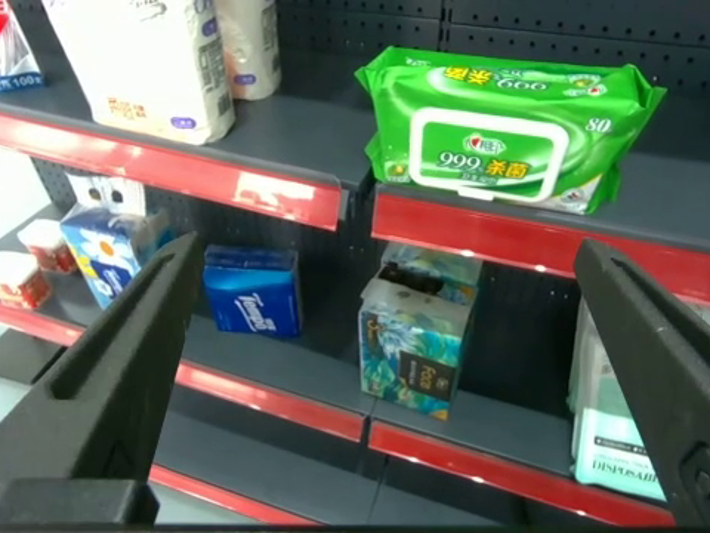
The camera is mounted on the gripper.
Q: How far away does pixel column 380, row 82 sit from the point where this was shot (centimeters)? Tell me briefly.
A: Pixel column 380, row 82 has a depth from the camera of 36.7 cm.
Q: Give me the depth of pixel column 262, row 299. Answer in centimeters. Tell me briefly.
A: Relative to the camera, pixel column 262, row 299 sits at a depth of 75.1 cm.
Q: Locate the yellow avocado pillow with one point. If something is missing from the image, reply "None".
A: None
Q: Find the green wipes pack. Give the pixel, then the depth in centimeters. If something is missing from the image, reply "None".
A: column 505, row 126, 35.3 cm
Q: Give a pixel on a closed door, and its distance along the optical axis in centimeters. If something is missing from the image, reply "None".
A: None
